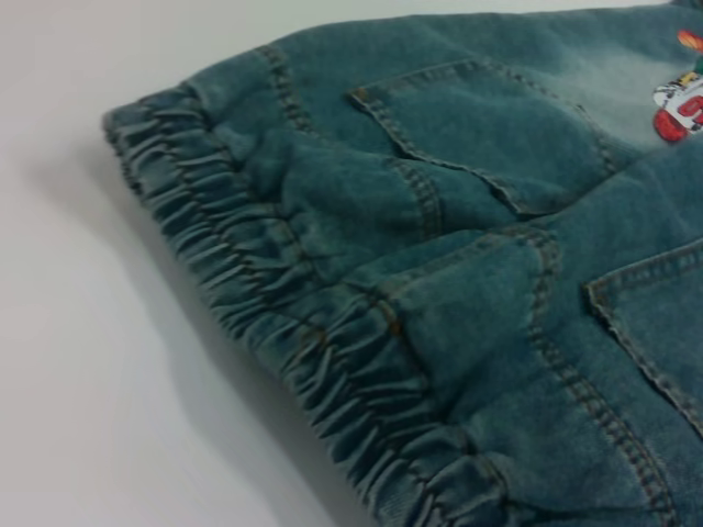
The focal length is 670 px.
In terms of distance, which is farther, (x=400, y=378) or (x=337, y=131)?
(x=337, y=131)

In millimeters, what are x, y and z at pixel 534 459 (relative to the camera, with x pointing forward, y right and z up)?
(227, 64, -65)

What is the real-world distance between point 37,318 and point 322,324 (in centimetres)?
9.6

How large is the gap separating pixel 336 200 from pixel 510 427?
11.3 cm

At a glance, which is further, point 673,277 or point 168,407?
point 673,277

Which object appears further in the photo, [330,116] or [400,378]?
[330,116]

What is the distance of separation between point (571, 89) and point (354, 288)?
0.236 m

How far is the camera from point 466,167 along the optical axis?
12.31 inches

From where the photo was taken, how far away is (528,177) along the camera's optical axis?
33.9 cm

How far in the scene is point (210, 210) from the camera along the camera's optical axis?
0.866 feet

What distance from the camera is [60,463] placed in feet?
0.662

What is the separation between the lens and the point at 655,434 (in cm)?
25.0

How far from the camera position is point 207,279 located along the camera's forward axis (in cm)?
24.8

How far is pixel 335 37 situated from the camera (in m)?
0.355

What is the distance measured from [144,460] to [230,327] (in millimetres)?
53

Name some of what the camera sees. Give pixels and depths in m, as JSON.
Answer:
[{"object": "waist", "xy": [275, 295], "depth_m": 0.247}]

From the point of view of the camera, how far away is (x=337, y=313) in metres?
0.238

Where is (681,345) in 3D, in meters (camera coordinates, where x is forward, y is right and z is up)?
(0.288, 0.144, -0.033)
